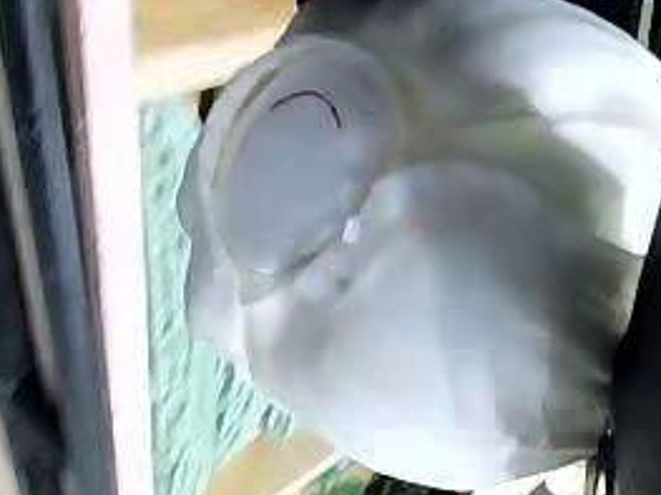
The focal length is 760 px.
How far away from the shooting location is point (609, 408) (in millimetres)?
68

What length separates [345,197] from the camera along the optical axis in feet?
0.26

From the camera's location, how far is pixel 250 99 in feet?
0.29

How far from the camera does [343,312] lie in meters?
0.08

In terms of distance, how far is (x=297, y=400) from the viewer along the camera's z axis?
0.08 meters
